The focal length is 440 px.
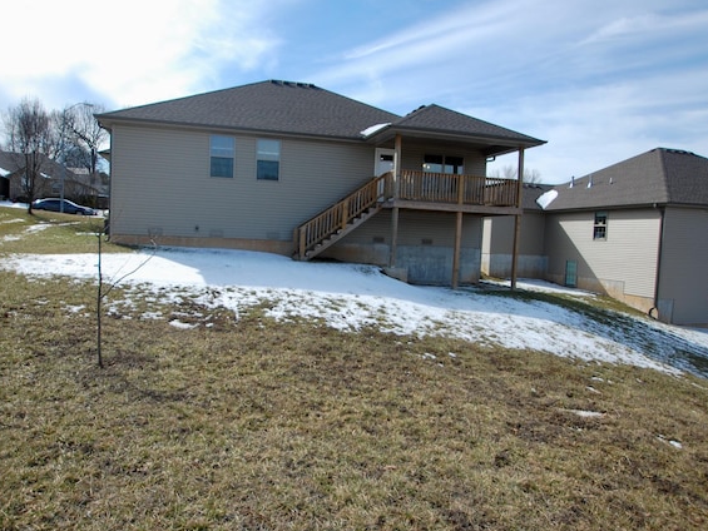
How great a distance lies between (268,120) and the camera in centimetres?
1477

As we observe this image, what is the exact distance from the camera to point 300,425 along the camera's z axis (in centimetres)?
441

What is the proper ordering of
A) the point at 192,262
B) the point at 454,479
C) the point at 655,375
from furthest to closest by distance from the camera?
the point at 192,262 > the point at 655,375 > the point at 454,479

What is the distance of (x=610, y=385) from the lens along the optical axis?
7.29m

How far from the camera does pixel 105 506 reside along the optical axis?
9.73ft

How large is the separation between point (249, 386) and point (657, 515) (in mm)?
3999

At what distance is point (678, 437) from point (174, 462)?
18.6 feet

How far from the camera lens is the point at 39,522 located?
2776 mm

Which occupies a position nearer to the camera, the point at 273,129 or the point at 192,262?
the point at 192,262

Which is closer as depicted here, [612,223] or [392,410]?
[392,410]

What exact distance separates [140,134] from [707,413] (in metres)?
15.1

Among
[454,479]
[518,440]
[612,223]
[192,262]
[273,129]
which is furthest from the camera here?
[612,223]

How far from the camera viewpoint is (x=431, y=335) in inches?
328

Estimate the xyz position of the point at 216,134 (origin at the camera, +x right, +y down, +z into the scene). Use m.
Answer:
(-4.46, -4.24, 14.13)

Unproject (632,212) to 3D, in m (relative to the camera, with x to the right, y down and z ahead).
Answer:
(12.29, -2.37, 19.73)

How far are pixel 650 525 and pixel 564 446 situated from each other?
1.19 meters

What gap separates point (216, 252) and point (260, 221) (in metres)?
1.85

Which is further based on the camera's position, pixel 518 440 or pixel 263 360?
pixel 263 360

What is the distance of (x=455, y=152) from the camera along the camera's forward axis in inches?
633

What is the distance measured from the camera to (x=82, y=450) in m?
3.56

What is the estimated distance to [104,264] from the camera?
33.5 ft

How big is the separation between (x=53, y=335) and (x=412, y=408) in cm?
481

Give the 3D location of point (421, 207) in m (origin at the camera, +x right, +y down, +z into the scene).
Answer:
(2.12, -1.84, 13.92)
